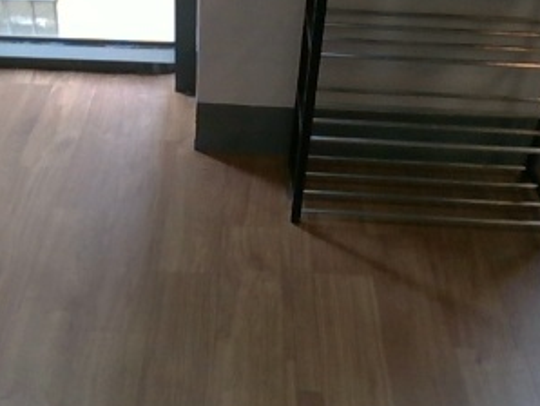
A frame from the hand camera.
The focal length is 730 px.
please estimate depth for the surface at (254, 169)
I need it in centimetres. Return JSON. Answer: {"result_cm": 136.2}
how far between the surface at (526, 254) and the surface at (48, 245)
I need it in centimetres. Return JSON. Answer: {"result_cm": 77.1}
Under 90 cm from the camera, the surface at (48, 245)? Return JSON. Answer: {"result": false}
